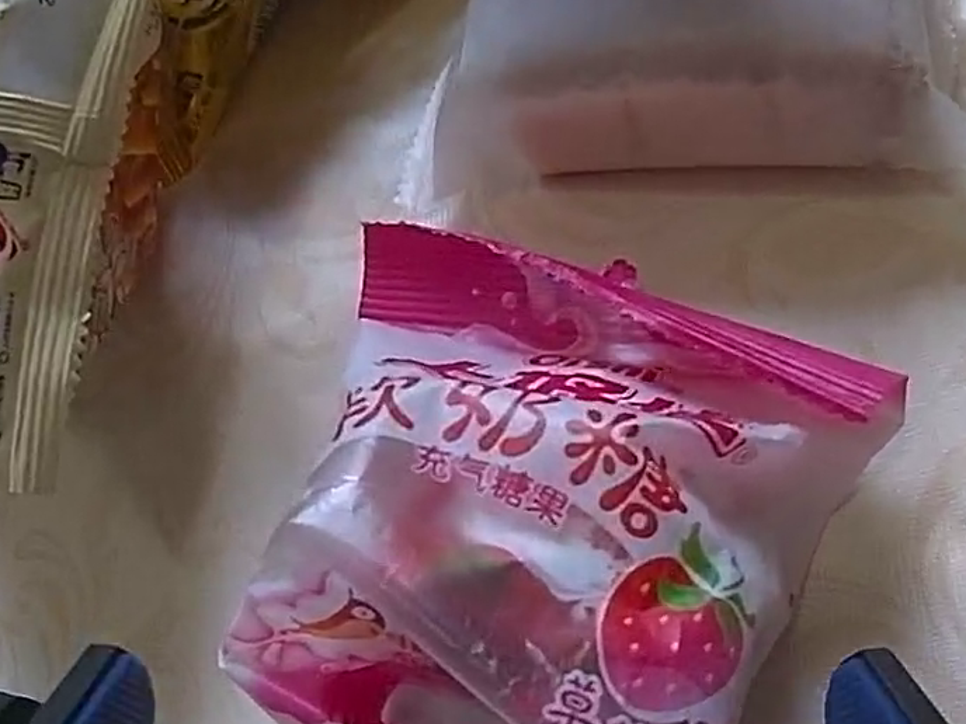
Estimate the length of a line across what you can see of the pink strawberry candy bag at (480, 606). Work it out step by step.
Real size ~ 6.1 cm
Edge pixels: (279, 529), (744, 707)
Apparent size = sqrt((744 - 279)**2 + (707 - 529)**2) = 498 px
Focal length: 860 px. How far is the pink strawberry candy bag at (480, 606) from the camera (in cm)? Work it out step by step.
Distance = focal length * real size / apparent size = 860 * 6.1 / 498 = 10.5 cm
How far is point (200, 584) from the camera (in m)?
0.167
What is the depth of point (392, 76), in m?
0.185
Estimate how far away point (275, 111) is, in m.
0.194
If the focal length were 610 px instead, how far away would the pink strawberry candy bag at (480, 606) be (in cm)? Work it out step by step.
Distance = focal length * real size / apparent size = 610 * 6.1 / 498 = 7.5 cm
